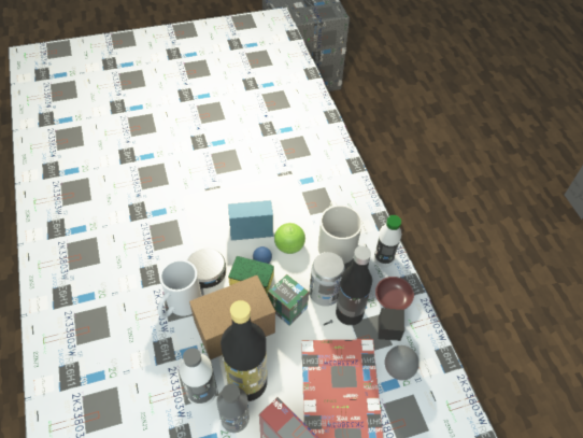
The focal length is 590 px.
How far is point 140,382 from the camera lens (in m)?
1.14

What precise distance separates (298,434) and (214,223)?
0.58m

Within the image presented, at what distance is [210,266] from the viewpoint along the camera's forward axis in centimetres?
126.0

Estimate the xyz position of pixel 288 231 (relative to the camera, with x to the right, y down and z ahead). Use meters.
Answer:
(-0.006, 0.028, 1.281)

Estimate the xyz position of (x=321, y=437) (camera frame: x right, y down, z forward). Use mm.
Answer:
(54, 399, 1078)

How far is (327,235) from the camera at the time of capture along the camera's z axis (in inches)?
48.82

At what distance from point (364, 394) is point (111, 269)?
0.60 m

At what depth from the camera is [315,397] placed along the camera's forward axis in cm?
112.2

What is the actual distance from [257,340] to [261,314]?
16.1 cm

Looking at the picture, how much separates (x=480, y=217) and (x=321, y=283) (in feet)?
4.61

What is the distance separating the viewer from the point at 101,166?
1.46 m

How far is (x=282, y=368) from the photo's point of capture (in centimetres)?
116.5

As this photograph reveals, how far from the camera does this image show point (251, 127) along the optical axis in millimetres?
1555

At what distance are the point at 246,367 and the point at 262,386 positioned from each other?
13.4cm

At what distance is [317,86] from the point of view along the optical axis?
1.66 meters

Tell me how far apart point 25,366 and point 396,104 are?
2057 millimetres

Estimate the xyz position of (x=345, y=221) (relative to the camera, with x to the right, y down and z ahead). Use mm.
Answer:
(122, 5, 1321)

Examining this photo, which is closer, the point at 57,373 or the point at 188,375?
the point at 188,375

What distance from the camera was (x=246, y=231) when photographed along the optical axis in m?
1.32
